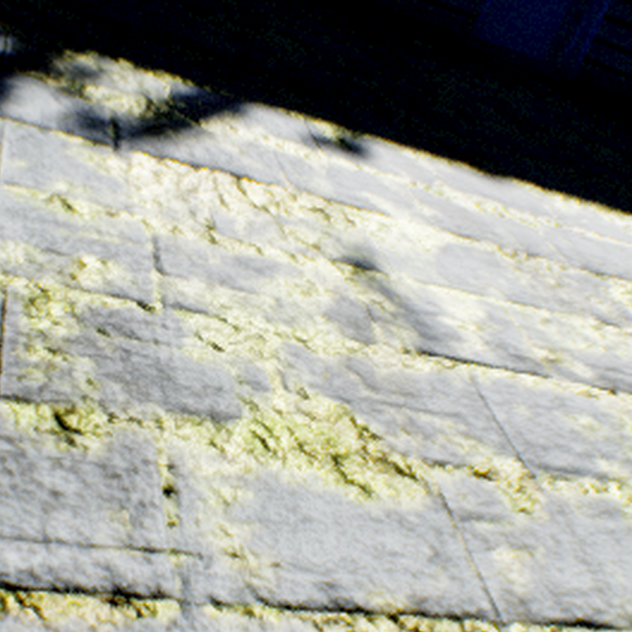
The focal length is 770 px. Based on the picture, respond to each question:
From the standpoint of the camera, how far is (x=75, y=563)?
3.52 feet

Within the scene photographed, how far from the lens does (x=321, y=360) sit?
179 centimetres

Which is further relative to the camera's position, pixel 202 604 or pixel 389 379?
pixel 389 379

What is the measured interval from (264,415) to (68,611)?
0.61m

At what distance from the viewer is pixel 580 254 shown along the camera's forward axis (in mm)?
3180

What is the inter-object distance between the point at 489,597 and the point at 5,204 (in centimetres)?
133

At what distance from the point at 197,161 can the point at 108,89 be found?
470 millimetres

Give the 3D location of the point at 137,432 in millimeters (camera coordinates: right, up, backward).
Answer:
(-327, -210, -1341)

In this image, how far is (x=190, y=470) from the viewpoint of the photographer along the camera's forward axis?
1.33 metres

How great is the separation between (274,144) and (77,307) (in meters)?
1.41

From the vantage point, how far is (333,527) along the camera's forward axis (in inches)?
54.0

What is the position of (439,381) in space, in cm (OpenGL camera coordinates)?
(29, -16, -194)

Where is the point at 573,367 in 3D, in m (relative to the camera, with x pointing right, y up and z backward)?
(0.72, -0.15, -2.33)

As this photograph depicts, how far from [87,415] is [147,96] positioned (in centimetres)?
164

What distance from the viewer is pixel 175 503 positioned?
125 centimetres

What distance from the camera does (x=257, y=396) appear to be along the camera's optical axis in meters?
1.58

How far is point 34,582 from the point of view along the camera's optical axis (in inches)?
40.1

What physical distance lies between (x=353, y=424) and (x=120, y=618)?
724mm

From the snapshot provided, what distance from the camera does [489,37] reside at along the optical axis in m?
11.1
